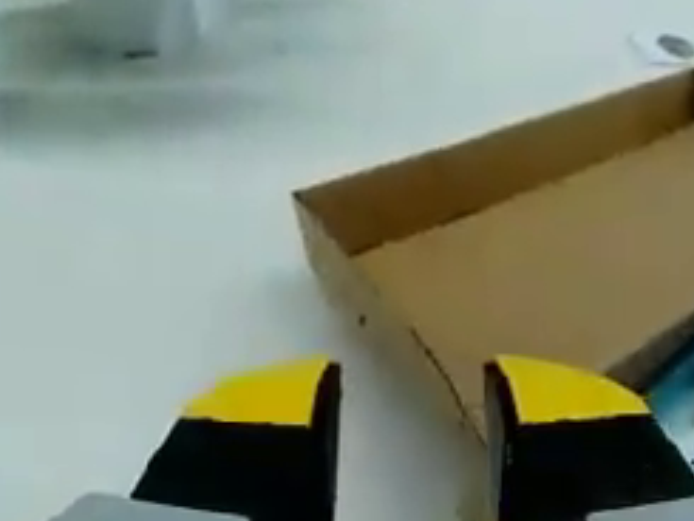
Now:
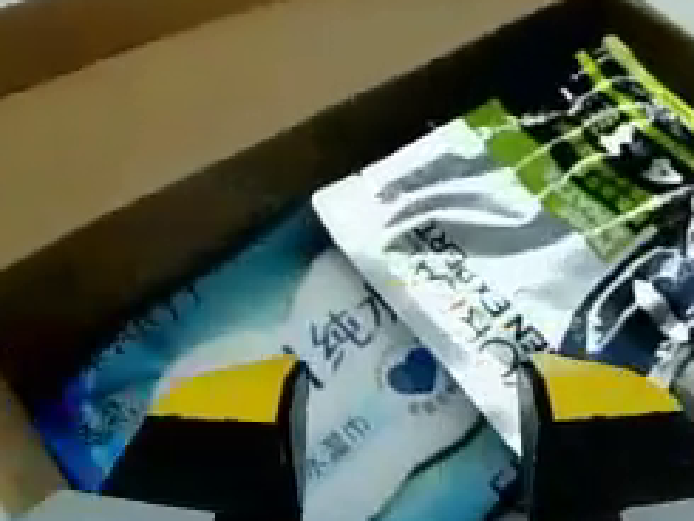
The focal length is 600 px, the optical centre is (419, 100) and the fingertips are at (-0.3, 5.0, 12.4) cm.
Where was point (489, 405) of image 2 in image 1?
out of view
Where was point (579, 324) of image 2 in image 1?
out of view
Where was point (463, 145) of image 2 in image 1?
out of view
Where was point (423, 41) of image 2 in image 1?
out of view
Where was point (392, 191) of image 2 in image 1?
out of view
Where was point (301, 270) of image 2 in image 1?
out of view
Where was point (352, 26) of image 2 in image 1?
[690, 183]
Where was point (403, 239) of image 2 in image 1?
out of view
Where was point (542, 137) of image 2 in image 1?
out of view
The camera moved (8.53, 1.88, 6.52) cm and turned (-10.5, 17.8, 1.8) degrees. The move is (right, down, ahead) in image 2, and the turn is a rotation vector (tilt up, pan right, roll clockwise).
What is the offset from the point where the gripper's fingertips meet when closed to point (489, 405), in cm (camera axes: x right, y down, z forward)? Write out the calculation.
Same point in image 1: out of view, so can't triangulate
Estimated depth ~ 14.6 cm
Right of the camera ~ 1.9 cm
Down from the camera ~ 8.2 cm
Offset = (right, down, depth) - fingertips = (1.9, 8.2, 14.6) - (-0.3, 5.0, 12.4) = (2.2, 3.2, 2.2) cm
Between the fingers? no
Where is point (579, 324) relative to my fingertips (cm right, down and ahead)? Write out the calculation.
Same point in image 1: out of view, so can't triangulate
Estimated depth ~ 16.5 cm
Right of the camera ~ 4.8 cm
Down from the camera ~ 6.7 cm
Offset = (right, down, depth) - fingertips = (4.8, 6.7, 16.5) - (-0.3, 5.0, 12.4) = (5.1, 1.7, 4.1) cm
Between the fingers? no
